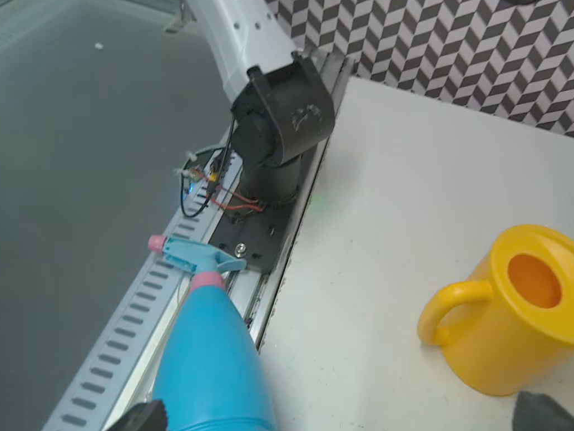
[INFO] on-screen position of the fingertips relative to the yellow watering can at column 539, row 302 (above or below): Below.
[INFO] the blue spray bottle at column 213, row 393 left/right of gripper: Left.
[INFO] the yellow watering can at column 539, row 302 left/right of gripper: Right.
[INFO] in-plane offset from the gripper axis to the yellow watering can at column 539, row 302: 0.179 metres right, 0.115 metres down.
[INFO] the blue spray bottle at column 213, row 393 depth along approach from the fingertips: 0.101 metres.
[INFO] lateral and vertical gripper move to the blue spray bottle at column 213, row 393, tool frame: 0.065 metres left, 0.127 metres down.
